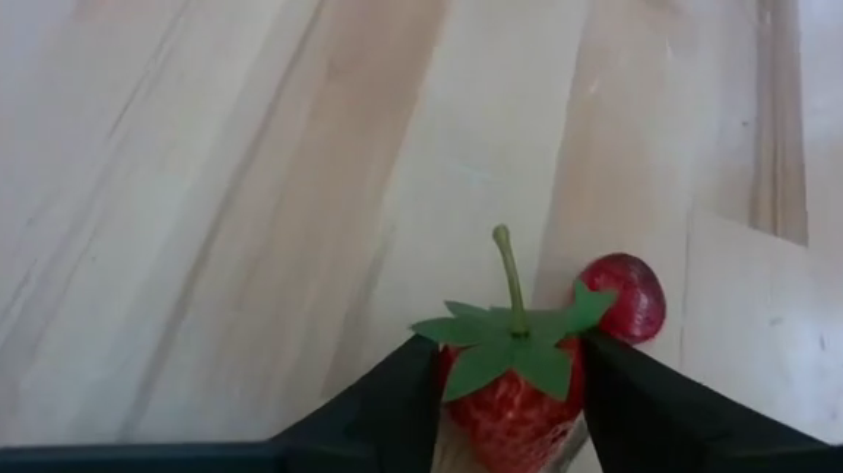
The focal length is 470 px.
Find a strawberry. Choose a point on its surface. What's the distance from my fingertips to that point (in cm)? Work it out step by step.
Where the fingertips would meet: at (507, 349), depth ~ 11.0 cm
Strawberry: at (512, 374), depth ~ 9.2 cm
Ahead = object depth - fingertip depth = 9.2 - 11.0 = -1.8 cm
Right of the fingertips ~ -0.1 cm
Down from the fingertips ~ 0.2 cm
Distance = sqrt(ahead**2 + right**2 + down**2) = sqrt((-1.8)**2 + (-0.1)**2 + 0.2**2) = 1.8 cm
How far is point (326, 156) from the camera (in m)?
0.117
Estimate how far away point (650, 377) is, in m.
0.078
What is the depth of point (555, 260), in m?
0.122
